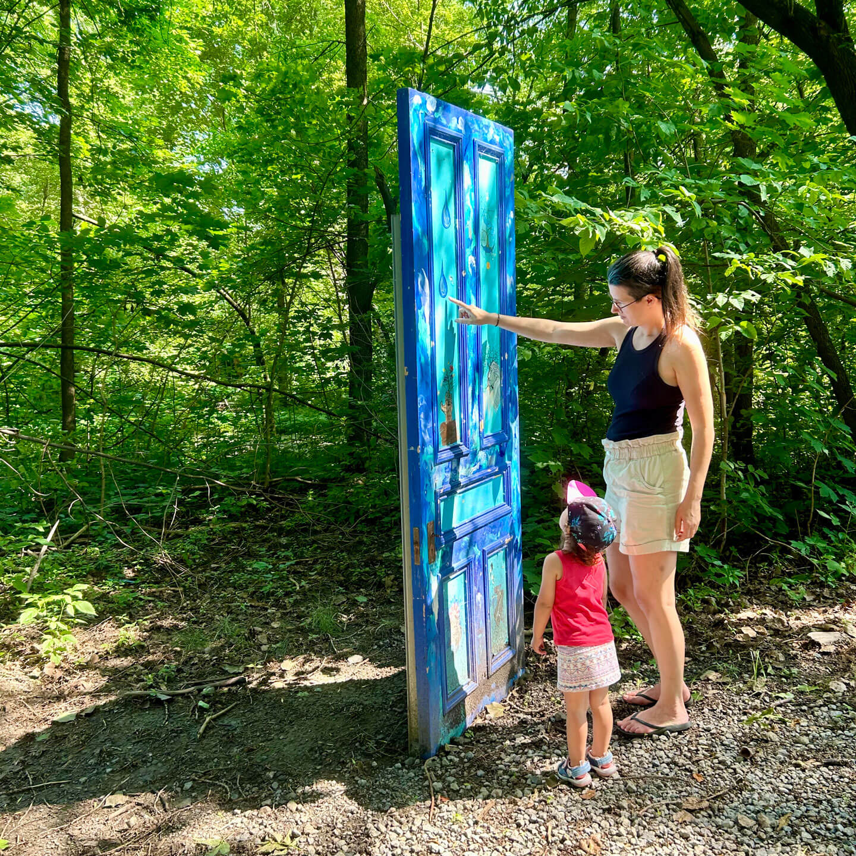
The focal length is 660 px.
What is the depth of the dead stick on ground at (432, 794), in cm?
252.0
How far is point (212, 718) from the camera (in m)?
3.182
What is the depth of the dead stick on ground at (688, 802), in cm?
239.6
